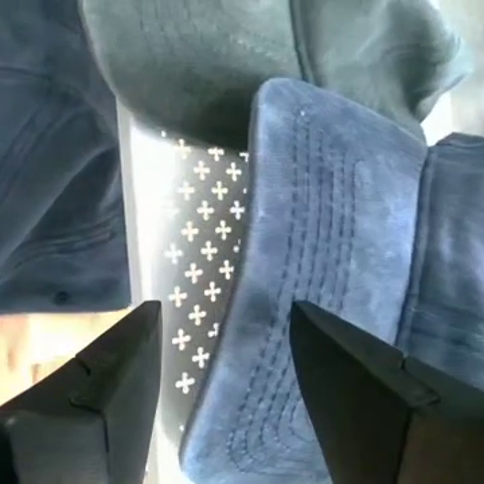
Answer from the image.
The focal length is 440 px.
(1) Should you shift left or right to be lined up with the blue hat at (405, 234)?
Solution: right
(2) Along the approach direction, how far must the gripper still advance to reach the blue hat at (405, 234)?
Solution: 3.6 cm
(3) From the wrist camera's point of view, how high or low is the blue hat at (405, 234) relative to the gripper's aim?
Solution: 0.9 cm up
